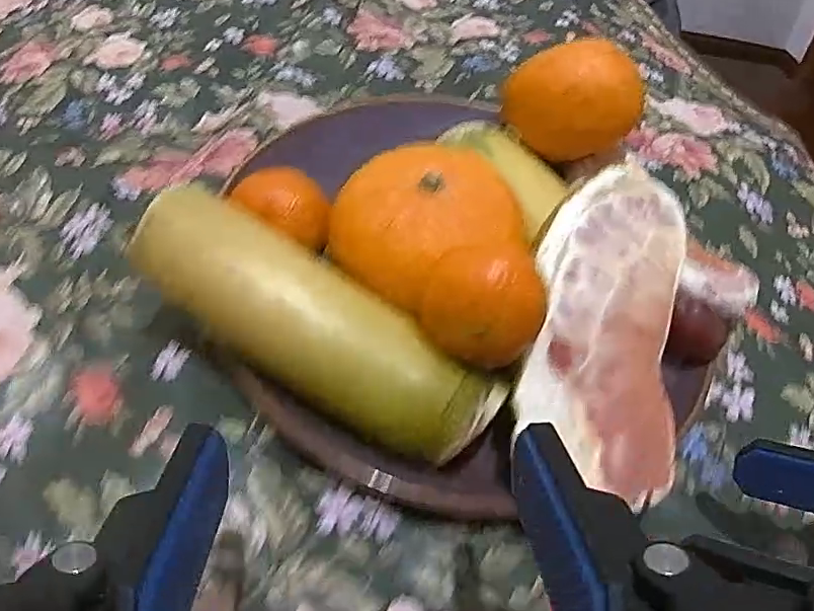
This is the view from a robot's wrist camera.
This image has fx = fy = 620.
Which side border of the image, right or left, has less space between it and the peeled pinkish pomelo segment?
right
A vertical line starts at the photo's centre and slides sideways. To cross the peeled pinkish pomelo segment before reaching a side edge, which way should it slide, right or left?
right
